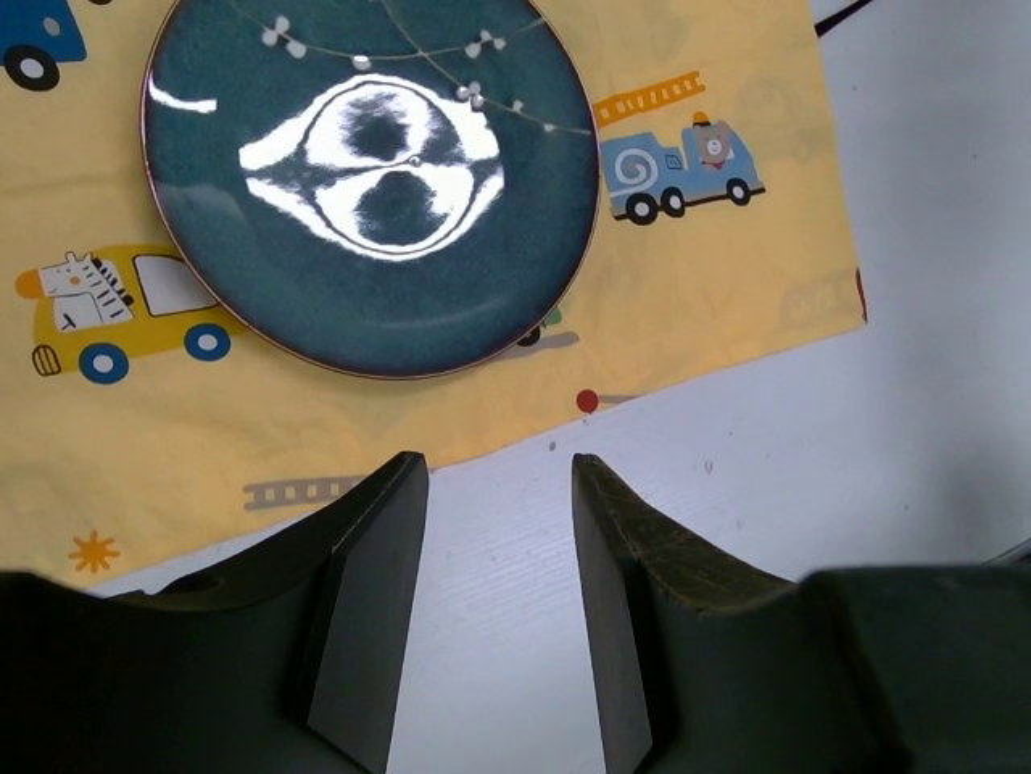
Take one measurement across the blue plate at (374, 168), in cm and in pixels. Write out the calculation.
Real size ≈ 21.1 cm
Edge pixels: (152, 188), (598, 188)
Size in pixels = 598 − 152 = 446 px
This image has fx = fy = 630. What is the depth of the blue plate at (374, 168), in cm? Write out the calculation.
Distance = focal length × real size / size in pixels = 630 × 21.1 / 446 = 29.8 cm
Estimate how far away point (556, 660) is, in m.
0.368
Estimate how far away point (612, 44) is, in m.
0.360
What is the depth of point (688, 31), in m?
0.378
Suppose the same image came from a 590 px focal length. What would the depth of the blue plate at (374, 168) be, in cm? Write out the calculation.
Distance = focal length × real size / size in pixels = 590 × 21.1 / 446 = 27.9 cm
